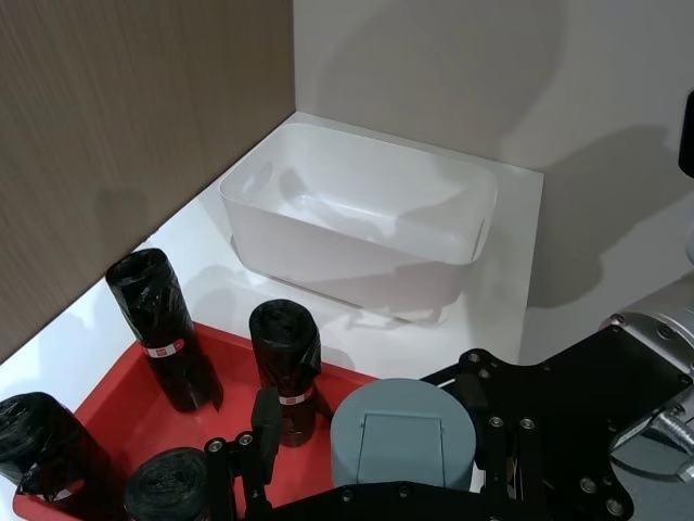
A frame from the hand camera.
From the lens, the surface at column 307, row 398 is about 0.327 m away.
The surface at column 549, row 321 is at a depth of 0.954 m.
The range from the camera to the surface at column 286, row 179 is 0.620 m.
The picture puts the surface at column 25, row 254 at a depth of 0.420 m.
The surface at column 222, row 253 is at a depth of 0.564 m.
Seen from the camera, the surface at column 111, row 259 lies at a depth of 0.531 m.
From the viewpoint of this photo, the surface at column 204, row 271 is 0.538 m away.
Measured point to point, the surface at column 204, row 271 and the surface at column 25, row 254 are 0.184 m apart.
